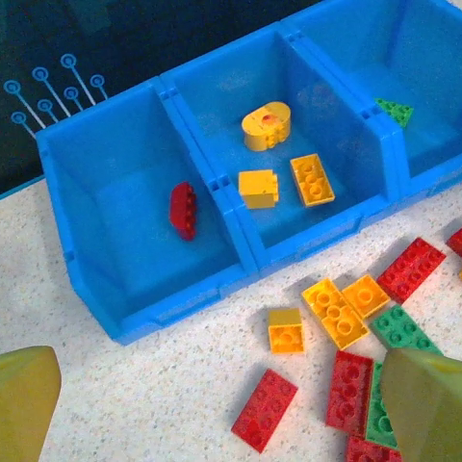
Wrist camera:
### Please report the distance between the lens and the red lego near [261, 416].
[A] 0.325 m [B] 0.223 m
[A]

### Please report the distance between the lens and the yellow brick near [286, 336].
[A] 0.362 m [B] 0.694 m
[A]

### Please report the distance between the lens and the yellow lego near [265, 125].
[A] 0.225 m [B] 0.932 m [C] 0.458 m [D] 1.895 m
[C]

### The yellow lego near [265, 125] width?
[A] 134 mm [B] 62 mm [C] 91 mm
[B]

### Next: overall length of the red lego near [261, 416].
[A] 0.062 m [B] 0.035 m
[A]

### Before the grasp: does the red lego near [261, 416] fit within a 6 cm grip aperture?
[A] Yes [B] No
[A]

